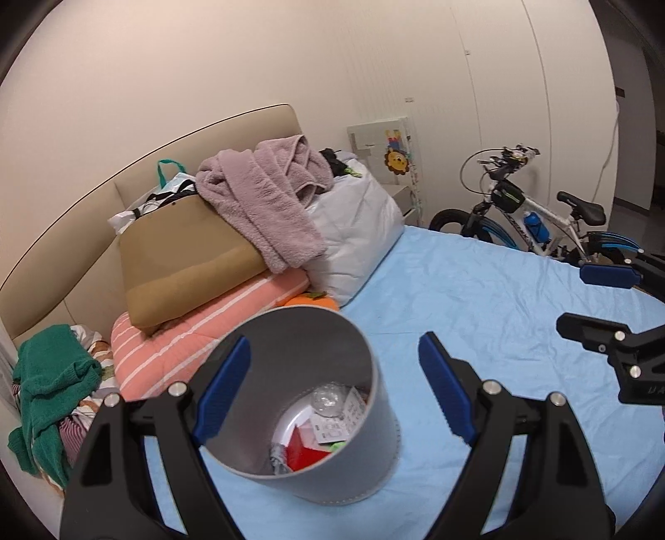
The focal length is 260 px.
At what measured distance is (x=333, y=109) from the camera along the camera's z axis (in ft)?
4.34

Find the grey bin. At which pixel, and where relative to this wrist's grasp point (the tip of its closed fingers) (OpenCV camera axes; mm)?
(376, 453), offset (48, 169, 99)

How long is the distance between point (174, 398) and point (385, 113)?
65.05 inches

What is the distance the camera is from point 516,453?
275mm

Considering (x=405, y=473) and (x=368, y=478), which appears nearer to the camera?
(x=368, y=478)

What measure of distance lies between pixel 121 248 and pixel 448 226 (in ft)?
4.59

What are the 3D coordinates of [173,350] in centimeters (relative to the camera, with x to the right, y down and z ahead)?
(-36.8, 18.2, 48.2)

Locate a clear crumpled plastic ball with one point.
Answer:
[328, 399]

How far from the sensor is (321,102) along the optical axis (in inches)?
49.01

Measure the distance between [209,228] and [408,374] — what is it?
0.59 metres

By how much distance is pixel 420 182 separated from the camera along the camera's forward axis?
147.6 cm

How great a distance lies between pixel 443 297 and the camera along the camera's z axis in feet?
2.12

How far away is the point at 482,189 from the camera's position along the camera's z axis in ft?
3.67

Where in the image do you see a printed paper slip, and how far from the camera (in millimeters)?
[345,422], 411 millimeters

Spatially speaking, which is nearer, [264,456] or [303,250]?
[264,456]

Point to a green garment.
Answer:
(50, 374)

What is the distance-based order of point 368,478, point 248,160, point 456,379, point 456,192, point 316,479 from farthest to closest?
1. point 456,192
2. point 248,160
3. point 368,478
4. point 316,479
5. point 456,379

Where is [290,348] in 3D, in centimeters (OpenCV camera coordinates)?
(-6.8, 11.9, 37.6)

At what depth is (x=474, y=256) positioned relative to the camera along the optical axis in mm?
737

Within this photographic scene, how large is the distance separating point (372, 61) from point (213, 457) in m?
1.75

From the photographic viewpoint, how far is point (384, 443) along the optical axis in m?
0.25
